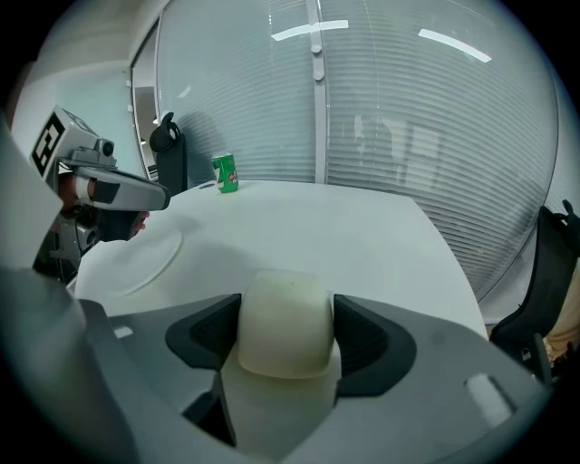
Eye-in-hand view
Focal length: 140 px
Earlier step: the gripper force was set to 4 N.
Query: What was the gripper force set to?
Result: The gripper force was set to 4 N.
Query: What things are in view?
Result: In view are a pale rounded object, gripper jaws, a white table, a green can, a round white plate-like item, another gripper device, chairs and glass panels with blinds.
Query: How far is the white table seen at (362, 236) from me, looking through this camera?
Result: 0.182 m.
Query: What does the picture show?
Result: A gripper holds a pale, rounded object over a white table, with another gripper device at the left and a can near the far edge.
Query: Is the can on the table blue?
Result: No, the can is green.
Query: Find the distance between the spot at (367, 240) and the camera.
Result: 0.174 m.
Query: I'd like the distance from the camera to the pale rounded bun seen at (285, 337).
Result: 0.060 m.
